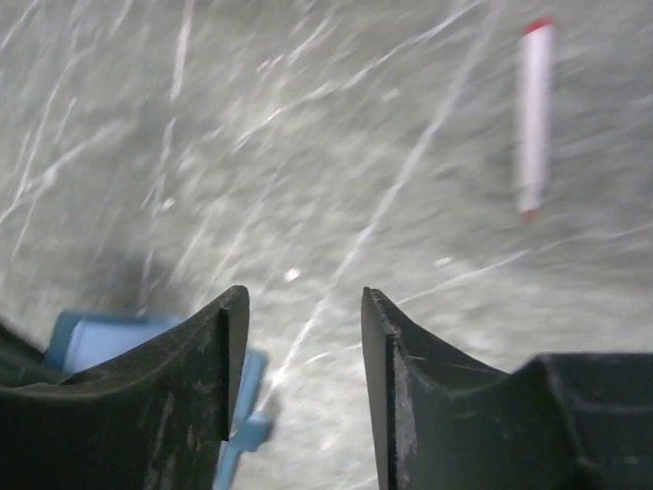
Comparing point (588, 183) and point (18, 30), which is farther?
point (18, 30)

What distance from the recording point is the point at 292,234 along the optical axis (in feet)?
0.975

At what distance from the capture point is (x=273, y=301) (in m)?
0.301

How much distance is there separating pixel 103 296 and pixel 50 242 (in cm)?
7.1

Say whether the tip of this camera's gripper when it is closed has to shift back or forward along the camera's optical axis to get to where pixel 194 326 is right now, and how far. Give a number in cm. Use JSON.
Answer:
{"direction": "back", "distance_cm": 3.6}

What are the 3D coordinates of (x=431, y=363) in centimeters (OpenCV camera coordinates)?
(2.0, 2.2, 8.3)

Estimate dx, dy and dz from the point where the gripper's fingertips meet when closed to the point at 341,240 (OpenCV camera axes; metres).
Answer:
(0.017, -0.021, 0.137)

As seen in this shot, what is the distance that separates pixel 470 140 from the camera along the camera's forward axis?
0.262m

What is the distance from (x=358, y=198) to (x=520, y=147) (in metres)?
0.099

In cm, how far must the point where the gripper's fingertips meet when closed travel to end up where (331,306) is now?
14.1

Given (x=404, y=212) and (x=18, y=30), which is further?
(x=18, y=30)

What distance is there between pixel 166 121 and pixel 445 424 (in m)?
0.322

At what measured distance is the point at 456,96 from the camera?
265 millimetres

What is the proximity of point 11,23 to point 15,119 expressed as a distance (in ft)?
0.281

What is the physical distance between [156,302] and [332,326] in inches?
5.44

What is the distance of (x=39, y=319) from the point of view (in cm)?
36.8

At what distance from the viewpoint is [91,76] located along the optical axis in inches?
13.88

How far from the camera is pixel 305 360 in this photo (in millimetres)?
293

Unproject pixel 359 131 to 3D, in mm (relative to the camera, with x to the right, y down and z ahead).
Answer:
(21, -73, 283)

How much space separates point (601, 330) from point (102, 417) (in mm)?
257

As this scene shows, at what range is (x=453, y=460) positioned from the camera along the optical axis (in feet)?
0.202

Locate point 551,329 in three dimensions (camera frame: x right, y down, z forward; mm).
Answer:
(126, 47, 249)

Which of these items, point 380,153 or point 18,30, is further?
point 18,30

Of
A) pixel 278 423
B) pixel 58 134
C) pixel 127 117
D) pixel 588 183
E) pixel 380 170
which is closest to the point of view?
pixel 588 183

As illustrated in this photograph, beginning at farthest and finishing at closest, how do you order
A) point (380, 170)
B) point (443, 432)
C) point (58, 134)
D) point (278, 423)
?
point (58, 134) > point (278, 423) > point (380, 170) > point (443, 432)

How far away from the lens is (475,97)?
0.859ft

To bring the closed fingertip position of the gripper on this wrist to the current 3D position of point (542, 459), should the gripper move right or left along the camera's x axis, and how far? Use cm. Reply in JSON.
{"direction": "right", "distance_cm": 2.8}
